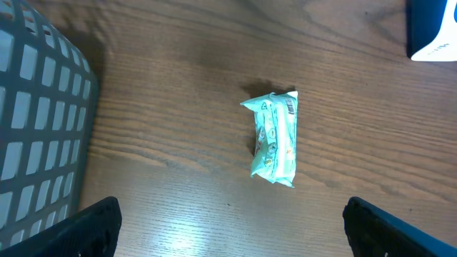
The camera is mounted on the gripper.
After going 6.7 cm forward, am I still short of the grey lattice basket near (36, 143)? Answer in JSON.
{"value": true}

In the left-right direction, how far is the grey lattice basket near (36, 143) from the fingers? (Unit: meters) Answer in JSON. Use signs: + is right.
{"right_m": -0.155}

